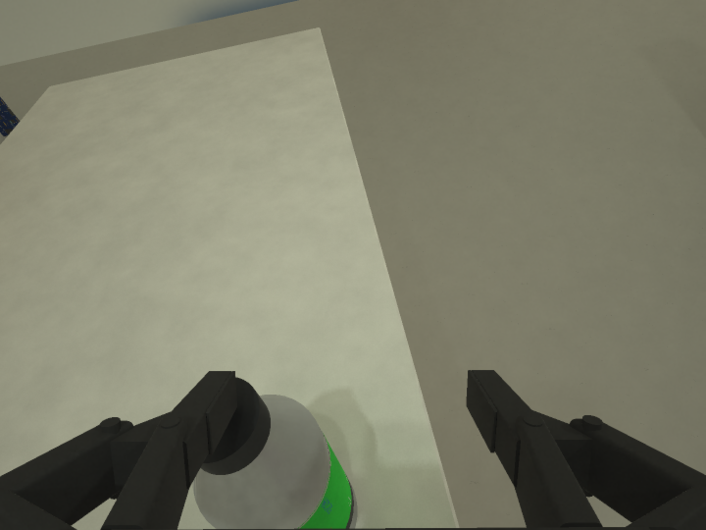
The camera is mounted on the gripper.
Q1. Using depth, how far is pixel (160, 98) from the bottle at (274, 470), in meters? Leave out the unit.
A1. 0.720

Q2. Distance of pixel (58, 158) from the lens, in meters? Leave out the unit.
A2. 0.607

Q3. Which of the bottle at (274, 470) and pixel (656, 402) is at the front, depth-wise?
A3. bottle at (274, 470)

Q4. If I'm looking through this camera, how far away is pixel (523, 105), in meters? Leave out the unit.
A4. 2.017

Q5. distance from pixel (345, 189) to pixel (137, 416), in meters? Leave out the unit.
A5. 0.288

